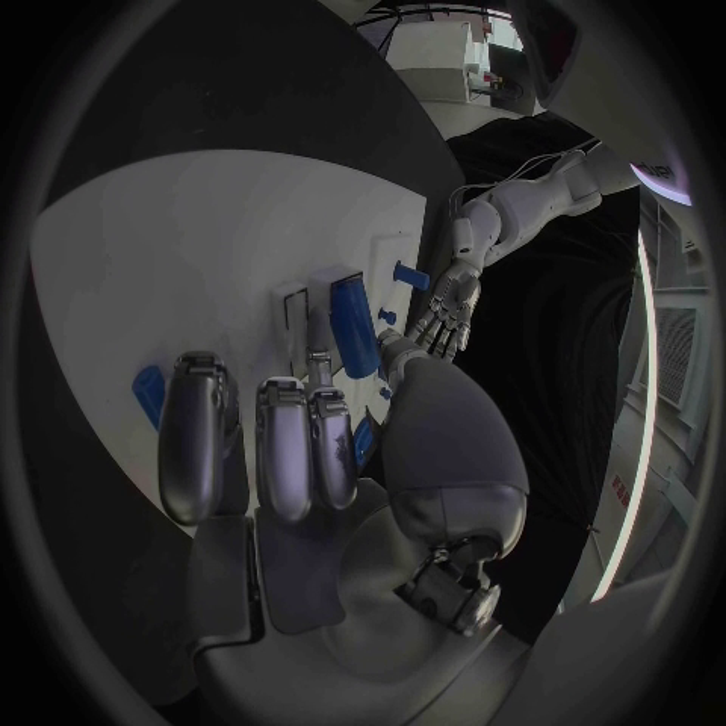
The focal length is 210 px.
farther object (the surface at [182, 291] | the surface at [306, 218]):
the surface at [306, 218]
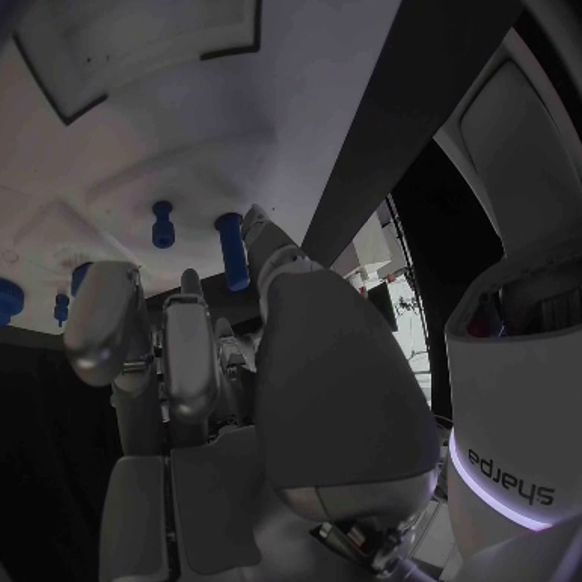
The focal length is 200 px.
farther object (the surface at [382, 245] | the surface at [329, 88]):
the surface at [382, 245]
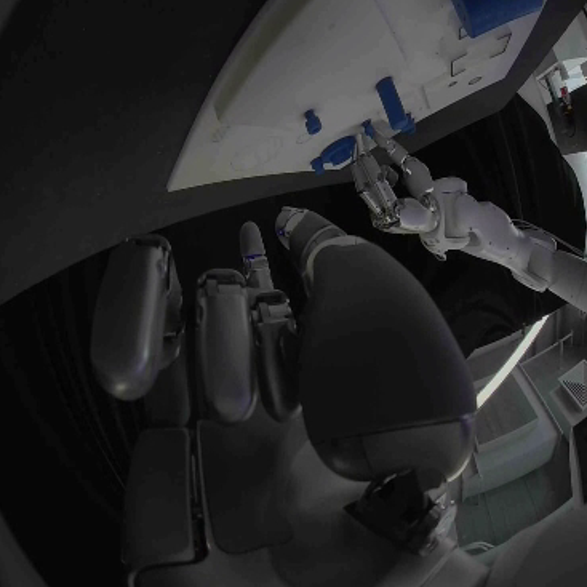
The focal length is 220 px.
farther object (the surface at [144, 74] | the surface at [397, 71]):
the surface at [397, 71]
